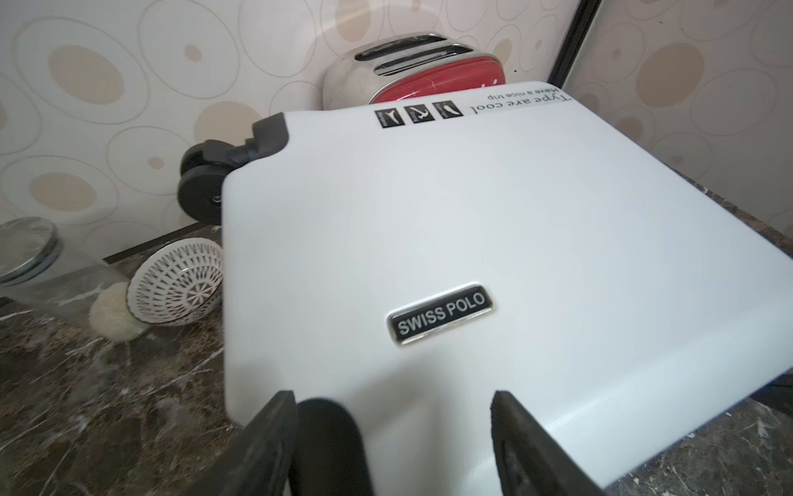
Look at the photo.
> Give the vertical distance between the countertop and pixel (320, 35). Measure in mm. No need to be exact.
191
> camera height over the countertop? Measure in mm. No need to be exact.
357
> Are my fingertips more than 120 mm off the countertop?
Yes
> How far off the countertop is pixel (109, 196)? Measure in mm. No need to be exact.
68
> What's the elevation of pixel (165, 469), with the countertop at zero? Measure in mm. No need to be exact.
0
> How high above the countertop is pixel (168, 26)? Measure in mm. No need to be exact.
232
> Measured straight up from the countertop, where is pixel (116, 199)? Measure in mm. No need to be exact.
60
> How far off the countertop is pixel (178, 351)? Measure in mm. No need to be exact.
0
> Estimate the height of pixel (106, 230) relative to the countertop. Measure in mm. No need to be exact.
21
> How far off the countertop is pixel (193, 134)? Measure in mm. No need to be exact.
114
